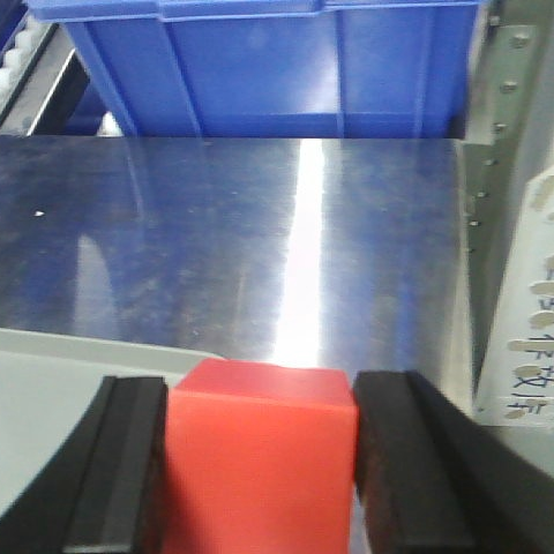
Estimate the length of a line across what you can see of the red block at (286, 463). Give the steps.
True span ≈ 3.2 cm
Edge pixels: (164, 454), (353, 468)
Span in pixels = √((353 - 164)² + (468 - 454)²) = 190 px
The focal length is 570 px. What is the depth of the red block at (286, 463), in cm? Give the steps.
Depth = focal length · true span / span in pixels = 570 · 3.2 / 190 = 9.6 cm
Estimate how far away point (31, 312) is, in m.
0.419
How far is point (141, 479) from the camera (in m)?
0.083
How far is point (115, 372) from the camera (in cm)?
36.6
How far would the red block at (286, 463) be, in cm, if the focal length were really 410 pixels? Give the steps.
Depth = focal length · true span / span in pixels = 410 · 3.2 / 190 = 6.9 cm
